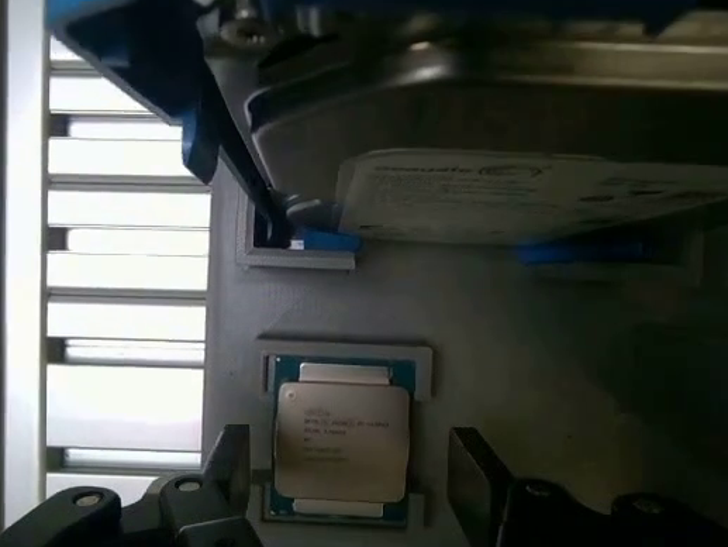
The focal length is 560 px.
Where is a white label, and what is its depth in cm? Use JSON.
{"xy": [530, 193], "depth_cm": 8.8}
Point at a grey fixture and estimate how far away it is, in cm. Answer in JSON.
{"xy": [423, 371], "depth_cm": 17.7}
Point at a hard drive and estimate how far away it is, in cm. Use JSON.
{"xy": [501, 137], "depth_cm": 5.8}
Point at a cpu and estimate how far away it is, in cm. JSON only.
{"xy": [342, 439], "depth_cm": 17.5}
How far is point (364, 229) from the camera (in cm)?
15.1
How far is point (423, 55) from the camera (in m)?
0.044
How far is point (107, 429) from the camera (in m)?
0.199
